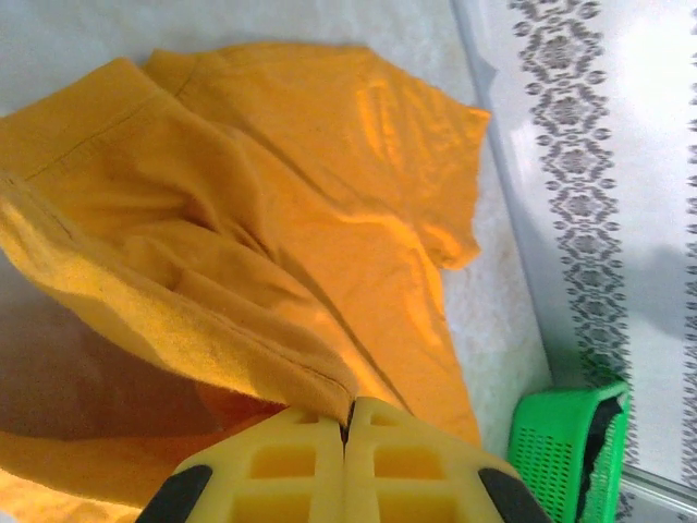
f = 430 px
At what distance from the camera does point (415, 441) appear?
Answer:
Approximately 72 mm.
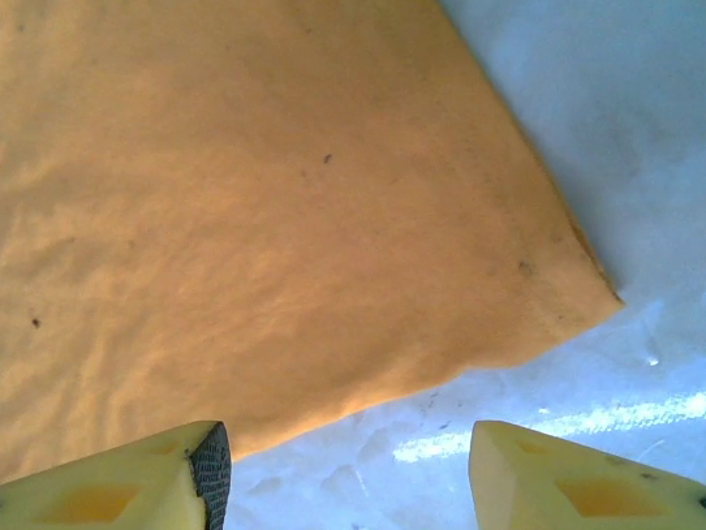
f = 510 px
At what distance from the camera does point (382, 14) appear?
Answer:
Approximately 140 mm.
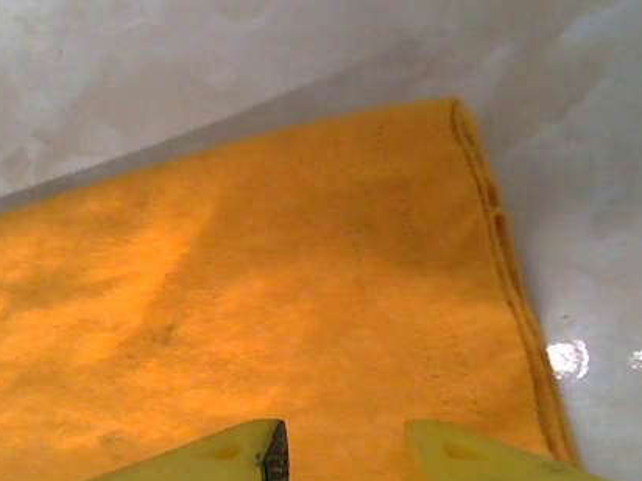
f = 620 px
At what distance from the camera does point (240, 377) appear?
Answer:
Approximately 151 mm.
